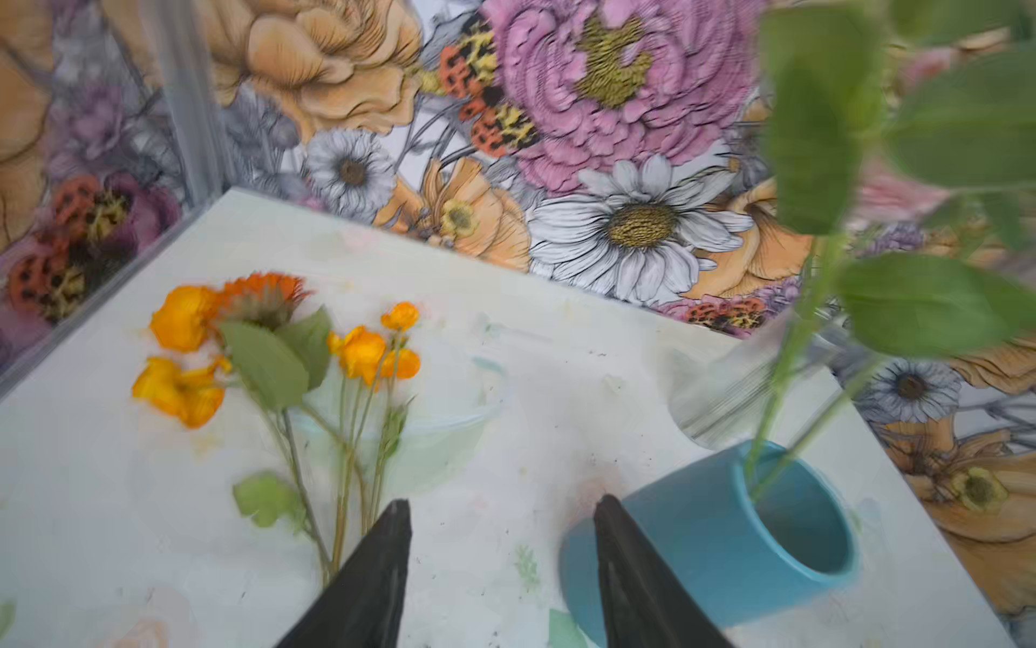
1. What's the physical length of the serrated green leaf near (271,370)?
Approximately 8.2 centimetres
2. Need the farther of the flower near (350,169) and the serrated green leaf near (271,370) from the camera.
The flower
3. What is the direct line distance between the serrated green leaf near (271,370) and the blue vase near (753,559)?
Approximately 36.1 centimetres
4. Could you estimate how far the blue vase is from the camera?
Approximately 18.4 centimetres
